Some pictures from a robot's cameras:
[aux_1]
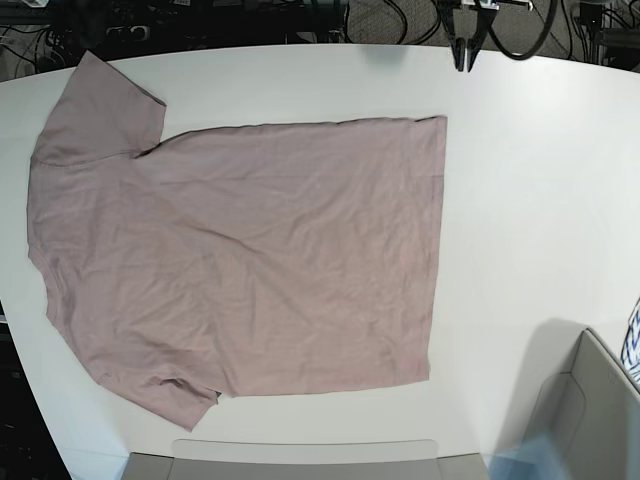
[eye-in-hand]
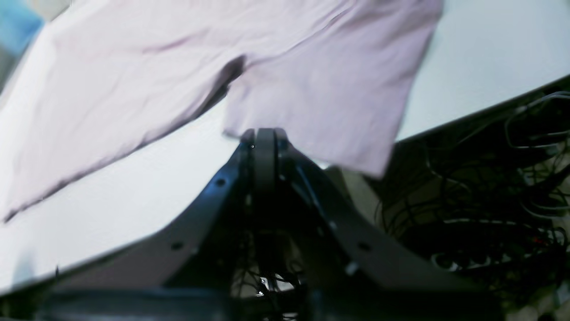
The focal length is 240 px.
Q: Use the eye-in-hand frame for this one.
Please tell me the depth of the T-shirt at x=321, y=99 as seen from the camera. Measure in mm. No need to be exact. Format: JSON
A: {"estimate_mm": 240}
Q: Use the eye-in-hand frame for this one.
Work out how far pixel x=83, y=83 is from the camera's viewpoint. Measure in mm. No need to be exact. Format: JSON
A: {"estimate_mm": 392}
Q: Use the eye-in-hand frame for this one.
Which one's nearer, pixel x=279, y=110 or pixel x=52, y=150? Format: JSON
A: {"estimate": "pixel x=279, y=110"}
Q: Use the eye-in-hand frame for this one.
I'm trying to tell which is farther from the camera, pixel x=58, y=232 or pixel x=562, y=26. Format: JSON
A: {"estimate": "pixel x=58, y=232"}
